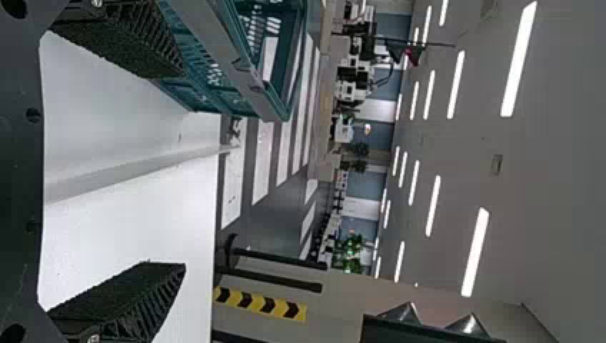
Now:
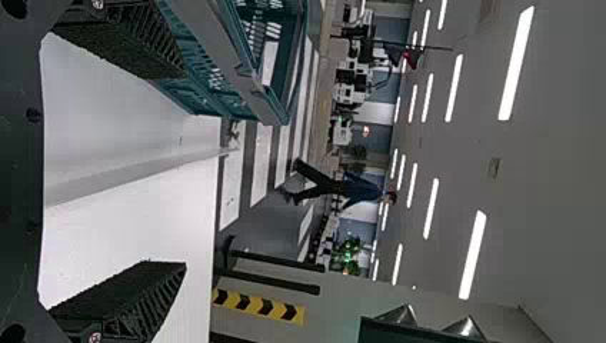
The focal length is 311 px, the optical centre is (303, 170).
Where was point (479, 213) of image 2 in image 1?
[482, 210]
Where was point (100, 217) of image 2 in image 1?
[97, 217]
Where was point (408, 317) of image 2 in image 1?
[410, 315]
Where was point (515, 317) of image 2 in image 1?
[520, 316]
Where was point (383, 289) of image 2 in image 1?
[385, 286]
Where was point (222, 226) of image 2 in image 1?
[223, 225]
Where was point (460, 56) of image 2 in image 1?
[462, 52]
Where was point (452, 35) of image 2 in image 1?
[454, 31]
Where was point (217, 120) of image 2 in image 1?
[217, 117]
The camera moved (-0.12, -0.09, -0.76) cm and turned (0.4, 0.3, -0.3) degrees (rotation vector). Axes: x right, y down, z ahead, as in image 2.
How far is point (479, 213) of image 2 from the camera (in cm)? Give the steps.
Same point in image 1: (482, 210)
Lens distortion: small
With the camera's turn undone = (482, 210) rotated by (-0.4, -0.3, 0.3) degrees = (480, 213)
Shift in x = 480 - 479 = 1 px, too small to triangulate
Estimated depth ~ 391.9 cm
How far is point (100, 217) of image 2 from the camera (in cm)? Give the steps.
Same point in image 1: (97, 217)
Lens distortion: small
With the camera's turn undone = (97, 217) rotated by (-0.4, -0.3, 0.3) degrees = (94, 218)
Shift in x = 94 - 100 = -6 px, too small to triangulate
Estimated depth ~ 34.1 cm
